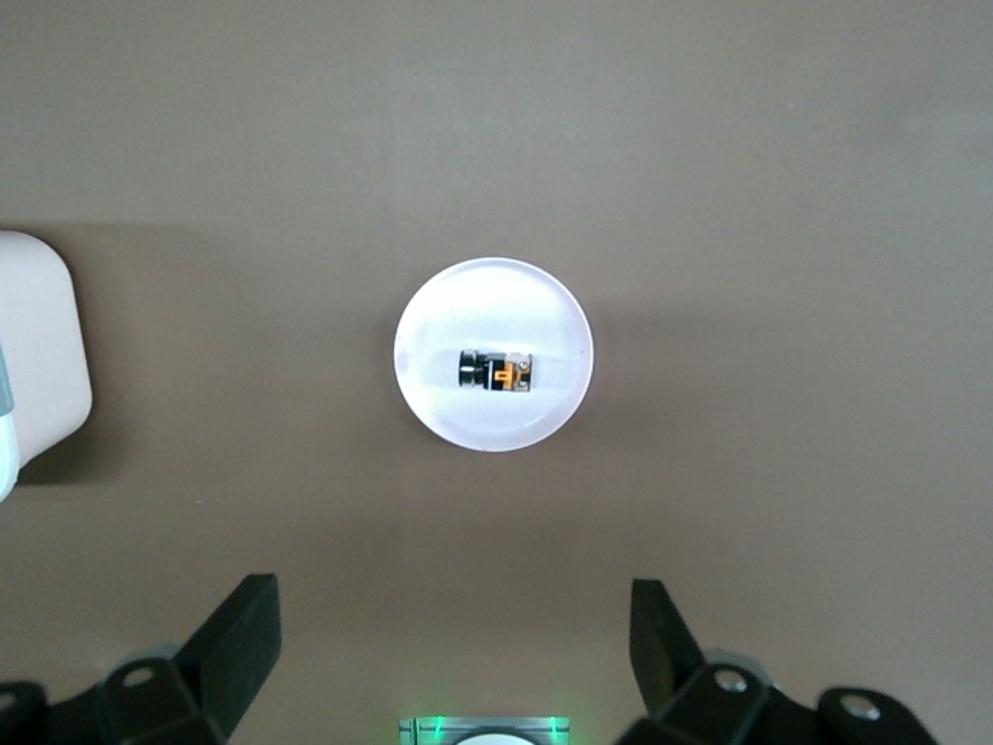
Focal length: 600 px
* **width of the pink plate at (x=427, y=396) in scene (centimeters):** 19
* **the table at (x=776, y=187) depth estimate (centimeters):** 54
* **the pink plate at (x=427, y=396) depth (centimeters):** 58
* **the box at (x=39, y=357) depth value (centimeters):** 49
